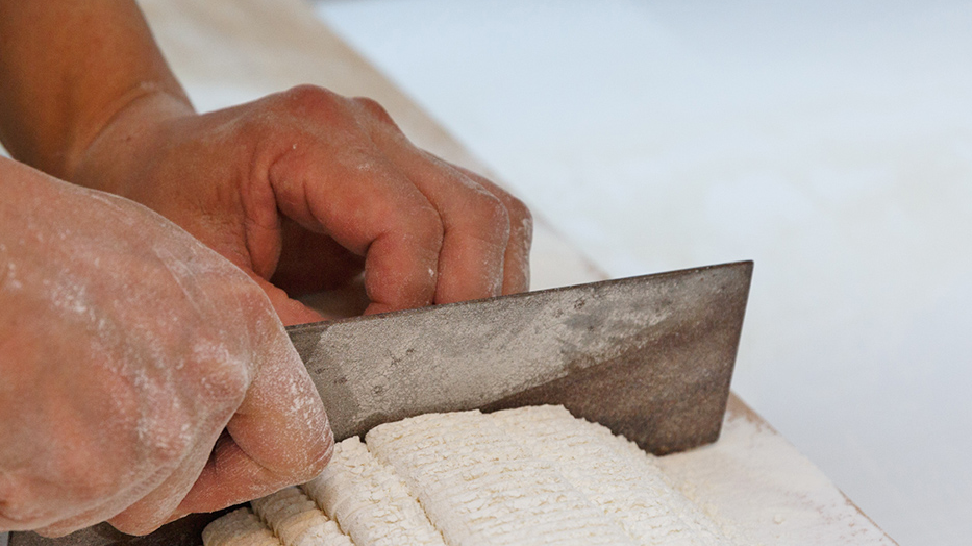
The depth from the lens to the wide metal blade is 64.5 centimetres.
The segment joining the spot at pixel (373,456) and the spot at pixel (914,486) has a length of 22.3 centimetres.
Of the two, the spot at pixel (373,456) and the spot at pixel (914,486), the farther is the spot at pixel (914,486).
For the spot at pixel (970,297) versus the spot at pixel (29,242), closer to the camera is the spot at pixel (29,242).
